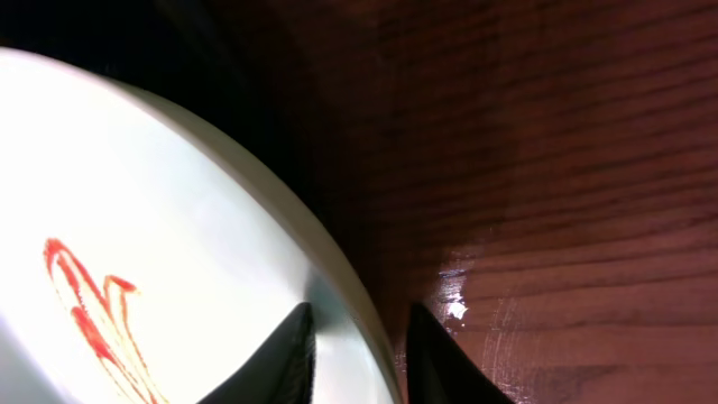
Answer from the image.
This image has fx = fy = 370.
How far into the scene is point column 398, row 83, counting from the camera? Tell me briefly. Point column 398, row 83 has a depth from the camera of 9.5 centimetres.
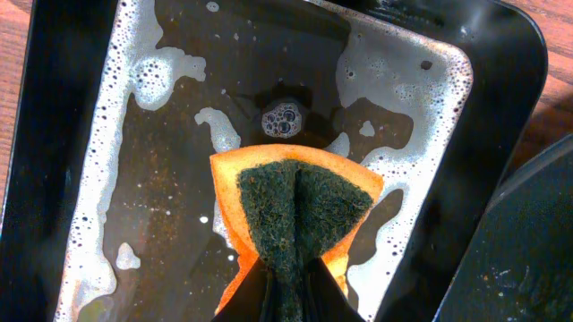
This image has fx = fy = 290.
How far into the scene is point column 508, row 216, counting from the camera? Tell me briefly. Point column 508, row 216 has a depth from the camera of 15.9 centimetres.
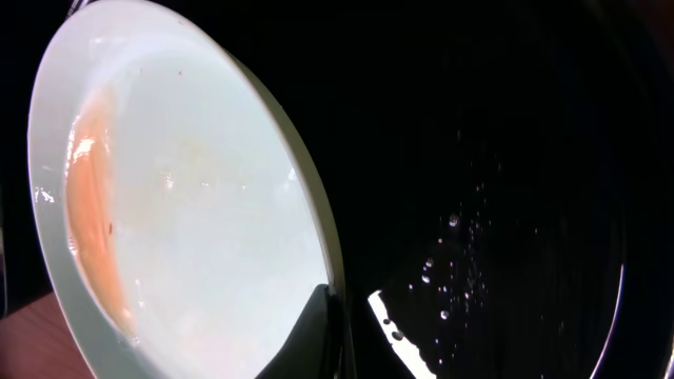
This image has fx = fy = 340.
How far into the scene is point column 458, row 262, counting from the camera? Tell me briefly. Point column 458, row 262 has a depth from the camera of 15.6 centimetres.
